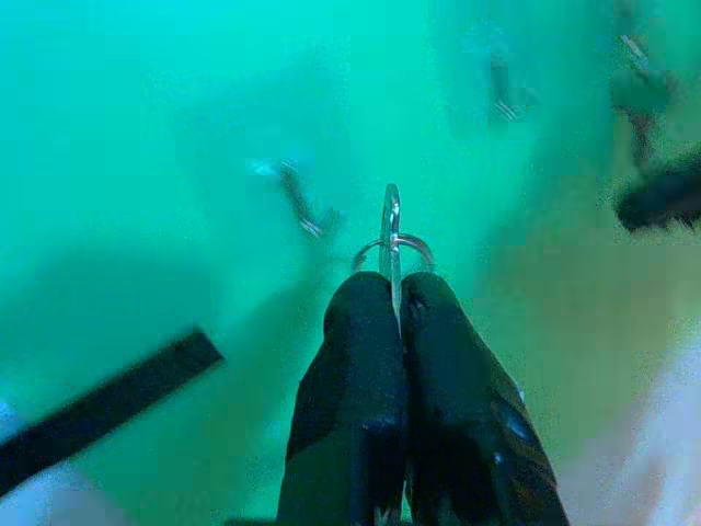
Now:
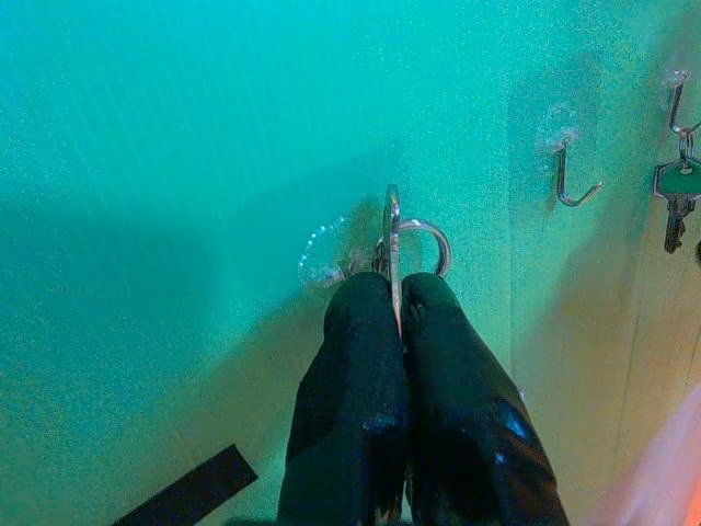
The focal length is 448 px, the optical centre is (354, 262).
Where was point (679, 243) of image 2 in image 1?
[646, 159]
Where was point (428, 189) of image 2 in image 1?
[357, 101]
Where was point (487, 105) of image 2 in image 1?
[406, 22]
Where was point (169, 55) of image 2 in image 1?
out of view
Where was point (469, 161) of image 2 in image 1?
[395, 75]
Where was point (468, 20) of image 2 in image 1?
out of view
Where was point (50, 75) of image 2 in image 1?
out of view
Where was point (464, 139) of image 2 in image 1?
[387, 55]
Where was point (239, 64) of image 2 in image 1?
out of view
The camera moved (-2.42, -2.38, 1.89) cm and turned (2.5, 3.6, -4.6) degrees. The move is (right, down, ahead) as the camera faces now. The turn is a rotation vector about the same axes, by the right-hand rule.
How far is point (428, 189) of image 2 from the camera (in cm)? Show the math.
In image 1: (357, 101)
Lens distortion: small
With the camera's turn undone = (357, 101) rotated by (-2.5, -3.6, 4.6) degrees = (341, 122)
Disparity in x = 341 - 428 = -87 px
Pixels from centre = 341 - 354 = -13 px
Depth = (focal length * move right - pixels from centre * move ahead) / disparity = (448 * (-2.42) - (-13) * 1.89) / (-87) = (-1084.16 - (-24.57)) / (-87) = -1059.59 / (-87) = 12.2 cm
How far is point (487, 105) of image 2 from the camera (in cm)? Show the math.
In image 1: (406, 22)
Lens distortion: small
With the camera's turn undone = (406, 22) rotated by (-2.5, -3.6, 4.6) degrees = (395, 52)
Disparity in x = 395 - 487 = -92 px
Pixels from centre = 395 - 354 = 41 px
Depth = (focal length * move right - pixels from centre * move ahead) / disparity = (448 * (-2.42) - 41 * 1.89) / (-92) = (-1084.16 - 77.49) / (-92) = -1161.65 / (-92) = 12.6 cm
